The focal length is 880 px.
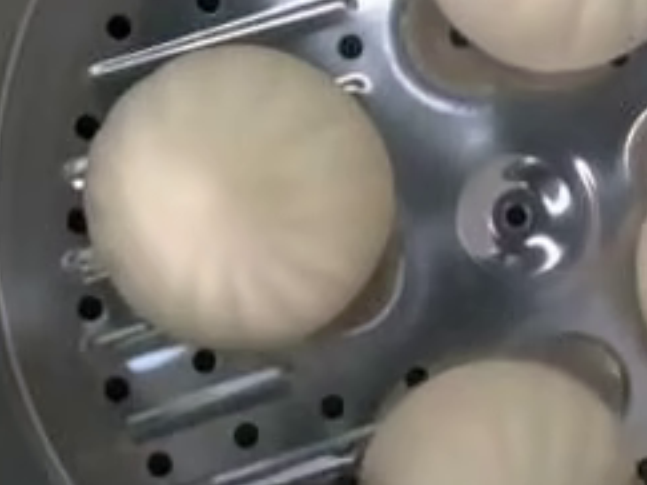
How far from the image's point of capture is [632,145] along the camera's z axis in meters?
0.233

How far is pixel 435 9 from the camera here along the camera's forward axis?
243 mm

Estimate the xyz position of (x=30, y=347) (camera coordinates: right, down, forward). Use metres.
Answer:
(-0.076, 0.028, 0.246)

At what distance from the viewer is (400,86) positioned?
0.243 m

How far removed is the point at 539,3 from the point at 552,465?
119mm

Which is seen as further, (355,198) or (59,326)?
(59,326)

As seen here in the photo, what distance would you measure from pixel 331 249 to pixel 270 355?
4.5 cm

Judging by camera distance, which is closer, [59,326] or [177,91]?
[177,91]

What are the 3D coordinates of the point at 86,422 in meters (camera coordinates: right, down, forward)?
(-0.062, 0.048, 0.246)

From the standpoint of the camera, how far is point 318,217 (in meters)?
0.212

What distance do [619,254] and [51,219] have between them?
15.2 centimetres

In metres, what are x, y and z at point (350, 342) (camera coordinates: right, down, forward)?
(0.008, 0.027, 0.241)

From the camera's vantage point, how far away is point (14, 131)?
0.246 metres

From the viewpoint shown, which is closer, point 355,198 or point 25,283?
point 355,198

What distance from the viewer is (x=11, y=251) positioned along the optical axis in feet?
0.807

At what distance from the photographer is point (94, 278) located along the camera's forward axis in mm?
250

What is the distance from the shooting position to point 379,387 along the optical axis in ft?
0.784

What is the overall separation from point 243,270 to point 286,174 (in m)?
0.024

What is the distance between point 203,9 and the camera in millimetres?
253

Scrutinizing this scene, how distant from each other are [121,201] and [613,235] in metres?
0.127

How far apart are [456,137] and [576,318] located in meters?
0.059
